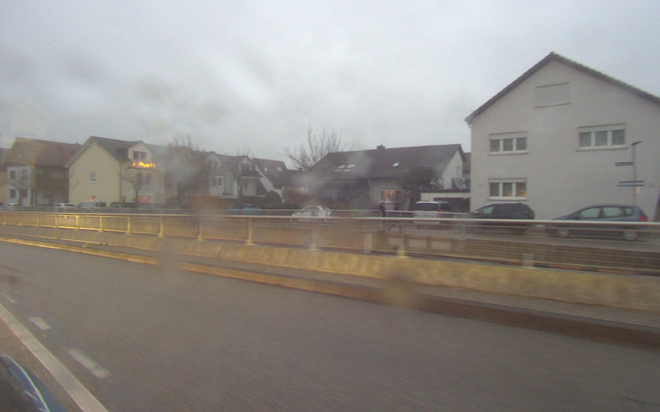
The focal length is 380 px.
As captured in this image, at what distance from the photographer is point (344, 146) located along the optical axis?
799 inches

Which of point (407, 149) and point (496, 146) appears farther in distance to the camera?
point (407, 149)

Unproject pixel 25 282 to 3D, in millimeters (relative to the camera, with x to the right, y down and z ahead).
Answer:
(-5954, 1458, 7599)

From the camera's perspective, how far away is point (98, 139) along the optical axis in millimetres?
48068

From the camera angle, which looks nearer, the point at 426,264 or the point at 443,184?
the point at 426,264

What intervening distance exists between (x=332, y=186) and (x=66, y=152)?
4223 centimetres

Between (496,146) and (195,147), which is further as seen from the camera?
(195,147)

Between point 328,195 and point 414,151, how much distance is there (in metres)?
11.3

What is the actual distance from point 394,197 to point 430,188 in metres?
5.80

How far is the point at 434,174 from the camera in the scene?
33236 millimetres

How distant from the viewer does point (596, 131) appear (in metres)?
21.0

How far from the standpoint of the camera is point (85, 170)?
160ft

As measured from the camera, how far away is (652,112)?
1935 centimetres

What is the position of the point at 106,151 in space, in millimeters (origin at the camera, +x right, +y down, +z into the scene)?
(-26837, -6410, 46221)

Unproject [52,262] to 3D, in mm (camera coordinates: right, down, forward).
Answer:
(-7467, 1463, 10443)

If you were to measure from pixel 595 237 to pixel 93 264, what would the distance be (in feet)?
35.6

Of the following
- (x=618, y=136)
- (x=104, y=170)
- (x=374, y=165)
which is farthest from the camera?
(x=104, y=170)

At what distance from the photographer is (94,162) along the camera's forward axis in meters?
47.7

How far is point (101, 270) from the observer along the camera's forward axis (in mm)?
9007

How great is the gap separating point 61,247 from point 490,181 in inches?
880

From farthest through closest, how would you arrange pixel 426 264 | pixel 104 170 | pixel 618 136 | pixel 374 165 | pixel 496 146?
pixel 104 170 → pixel 374 165 → pixel 496 146 → pixel 618 136 → pixel 426 264

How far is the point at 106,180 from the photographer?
46569 millimetres

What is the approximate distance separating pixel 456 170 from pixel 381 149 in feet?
34.0
